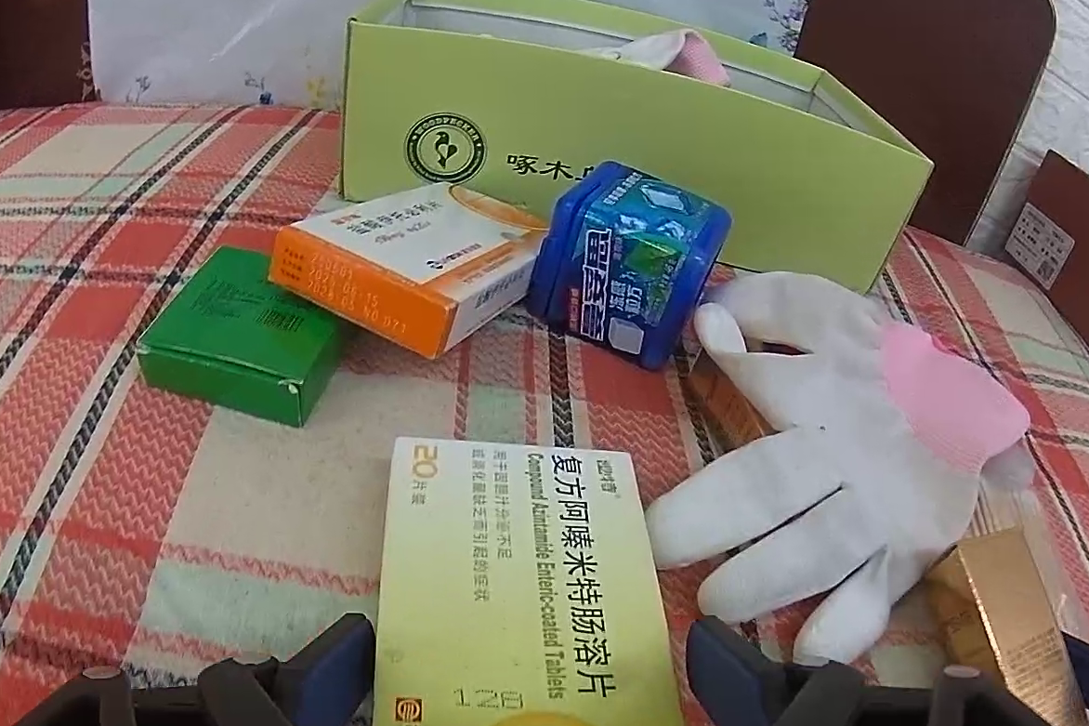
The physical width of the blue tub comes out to 5.9 cm.
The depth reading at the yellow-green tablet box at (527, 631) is 14.1 cm.
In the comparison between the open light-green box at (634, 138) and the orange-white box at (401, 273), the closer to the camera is the orange-white box.
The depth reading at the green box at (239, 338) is 19.8 cm.
